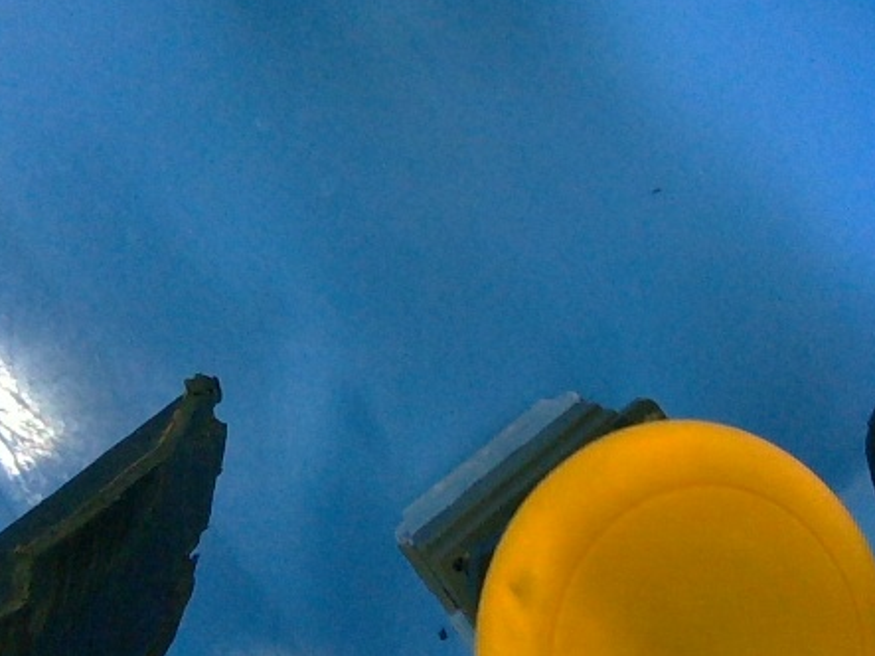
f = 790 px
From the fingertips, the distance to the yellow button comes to 3.4 centimeters.
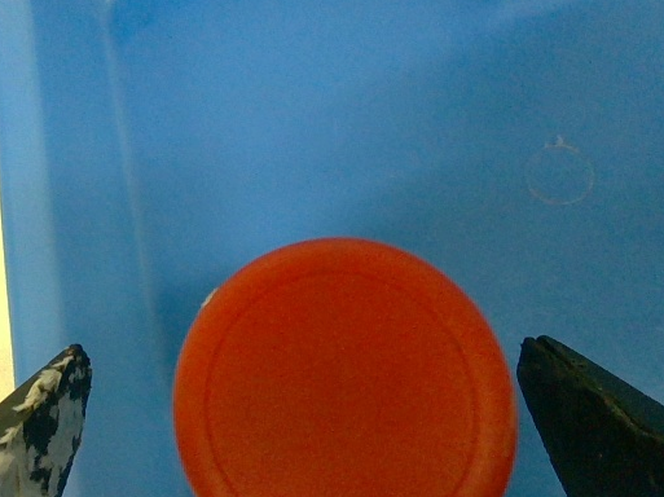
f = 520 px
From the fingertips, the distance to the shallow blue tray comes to 8.8 centimeters.
